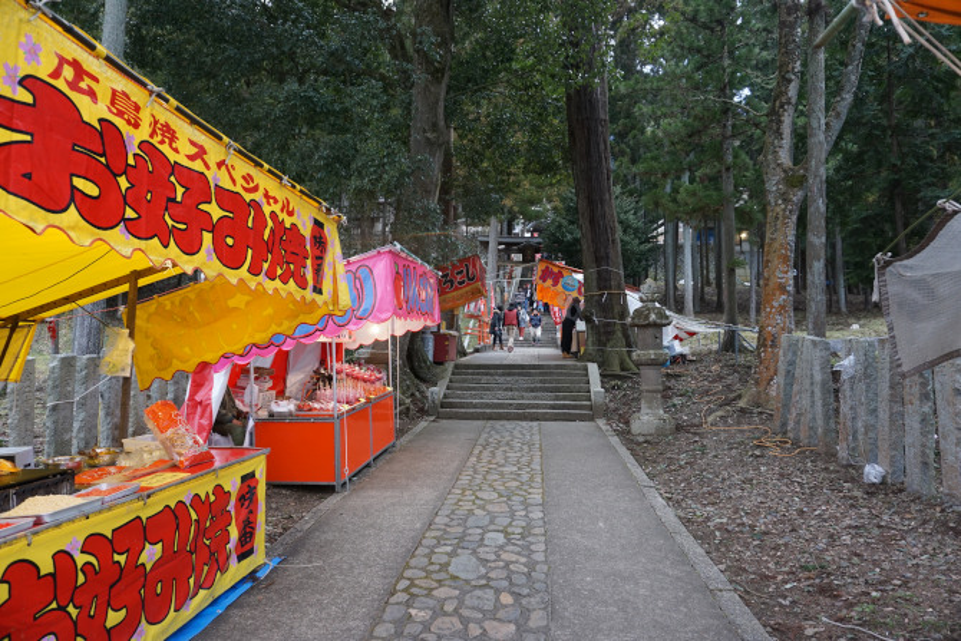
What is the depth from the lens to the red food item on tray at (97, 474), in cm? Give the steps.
Edge pixels: (74, 479), (127, 467)
Physical size parallel to the image plane ≈ 37.5 cm
Apparent size = √((127 - 74)² + (479 - 467)²) = 54 px
Focal length ≈ 590 px
Depth = focal length · physical size / apparent size = 590 · 37.5 / 54 = 409.7 cm
